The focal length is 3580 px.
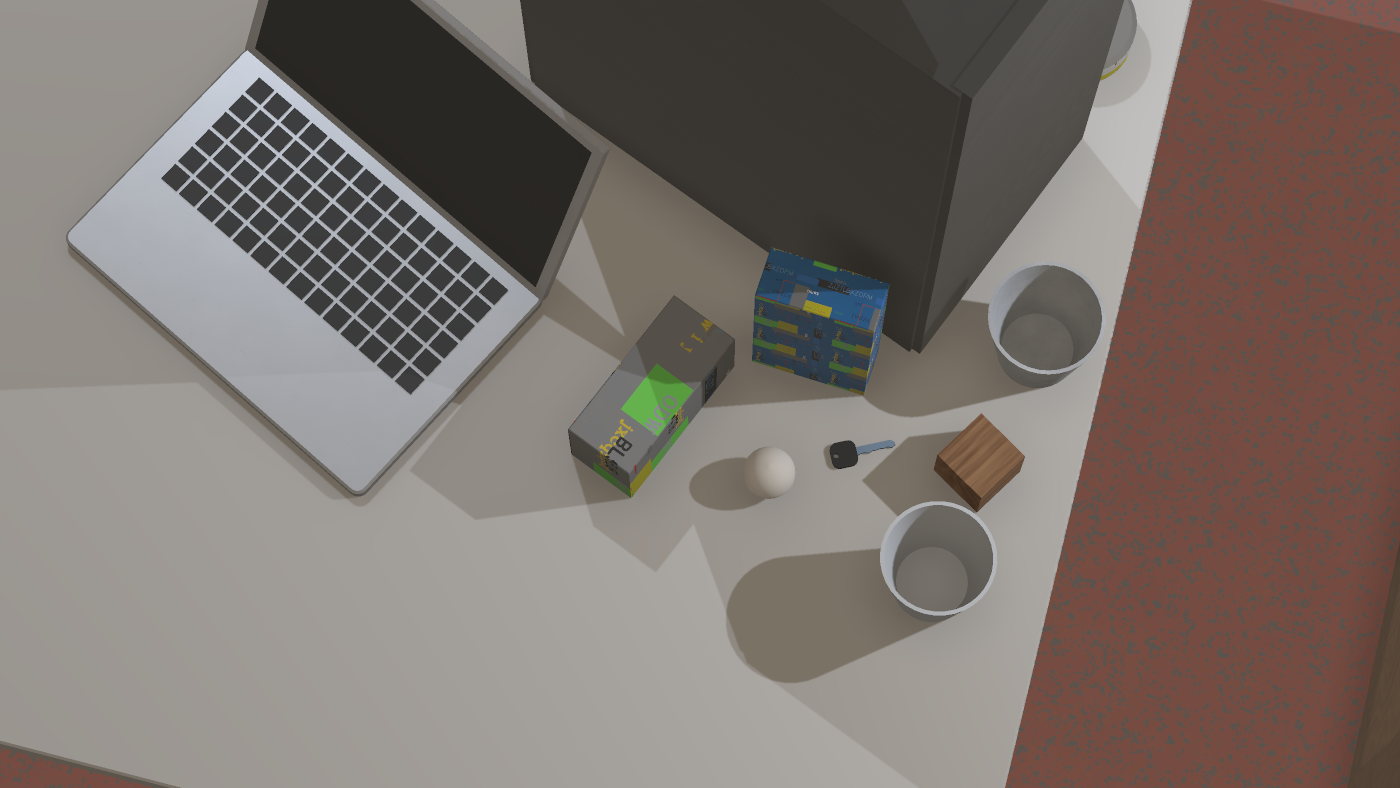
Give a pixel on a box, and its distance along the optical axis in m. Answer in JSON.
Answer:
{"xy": [818, 320], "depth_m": 2.595}

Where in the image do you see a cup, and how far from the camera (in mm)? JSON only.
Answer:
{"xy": [938, 560], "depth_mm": 2708}

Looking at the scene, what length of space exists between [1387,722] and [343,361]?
39.67 inches

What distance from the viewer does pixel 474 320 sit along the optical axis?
2751 millimetres

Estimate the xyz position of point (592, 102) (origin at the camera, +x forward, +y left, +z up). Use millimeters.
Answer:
(2742, 82, 223)

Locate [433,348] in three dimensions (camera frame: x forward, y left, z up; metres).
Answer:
(2.744, 0.204, 0.035)

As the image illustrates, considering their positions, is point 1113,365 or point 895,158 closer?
point 895,158

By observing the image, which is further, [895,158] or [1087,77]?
[1087,77]

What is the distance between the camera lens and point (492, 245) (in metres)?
2.752

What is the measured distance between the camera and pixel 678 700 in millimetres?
2684

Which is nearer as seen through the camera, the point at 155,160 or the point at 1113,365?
the point at 155,160

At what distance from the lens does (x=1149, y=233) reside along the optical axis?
3.428m

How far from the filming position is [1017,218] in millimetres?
2760

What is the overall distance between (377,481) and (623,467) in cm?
20.3

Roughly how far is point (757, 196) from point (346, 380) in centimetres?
34.9

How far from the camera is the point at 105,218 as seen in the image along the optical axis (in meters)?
2.773

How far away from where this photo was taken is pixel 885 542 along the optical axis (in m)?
2.628

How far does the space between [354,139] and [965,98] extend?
2.361 feet

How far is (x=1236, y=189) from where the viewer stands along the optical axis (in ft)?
11.285
